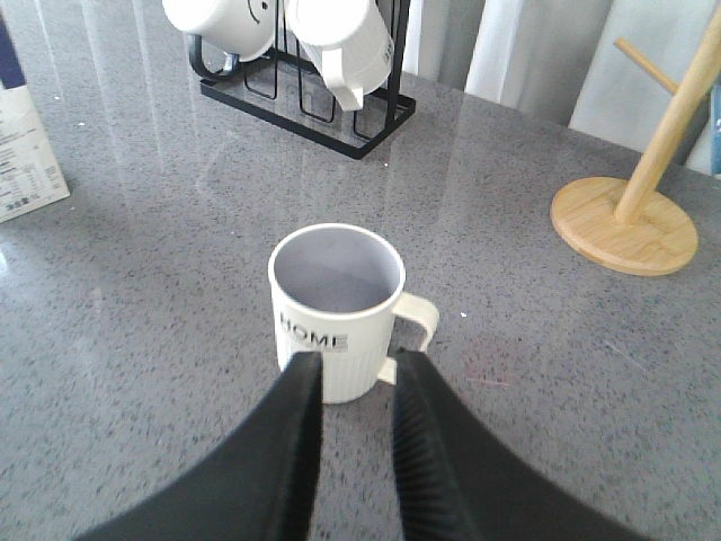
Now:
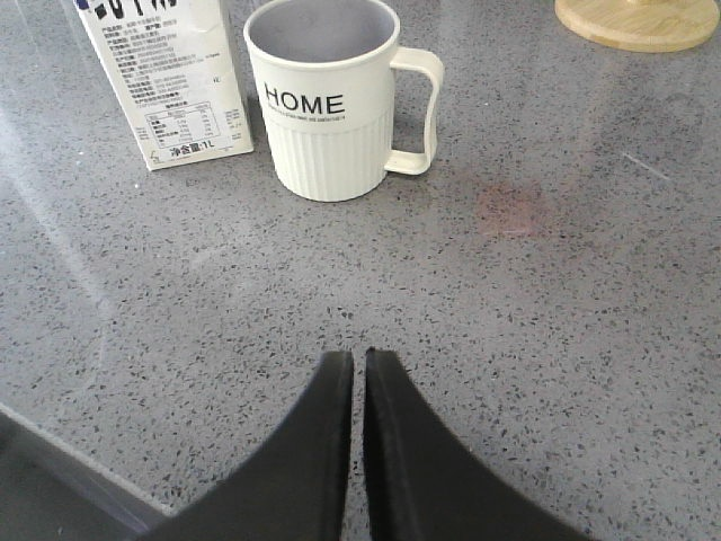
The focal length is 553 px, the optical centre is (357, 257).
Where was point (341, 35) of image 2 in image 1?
[354, 256]
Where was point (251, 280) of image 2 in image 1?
hidden
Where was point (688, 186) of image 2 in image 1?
[648, 432]
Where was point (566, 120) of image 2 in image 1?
[546, 339]
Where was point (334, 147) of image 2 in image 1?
[333, 367]
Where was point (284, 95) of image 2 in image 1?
[296, 327]
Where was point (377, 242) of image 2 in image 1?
[361, 456]
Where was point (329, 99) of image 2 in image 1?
[335, 338]
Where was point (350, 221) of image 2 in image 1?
[340, 426]
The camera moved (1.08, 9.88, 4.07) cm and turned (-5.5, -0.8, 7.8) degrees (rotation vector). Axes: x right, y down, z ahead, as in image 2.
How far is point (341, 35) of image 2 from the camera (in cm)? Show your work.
Same point in image 1: (354, 256)
Lens distortion: small
Corrected for the turn = (354, 256) rotated by (5.5, 0.8, -7.8) degrees = (358, 203)
Disparity in y = 203 - 35 = 168 px
Pixels from centre = 203 - 257 = -54 px
Depth = (focal length * move down - pixels from centre * move ahead) / disparity = (553 * 9.88 - (-54) * 4.07) / 168 = (5463.64 - (-219.78)) / 168 = 5683.42 / 168 = 33.8 cm
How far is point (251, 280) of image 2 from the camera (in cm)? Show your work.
Same point in image 1: hidden, so can't triangulate
Depth by eye: about 30.8 cm
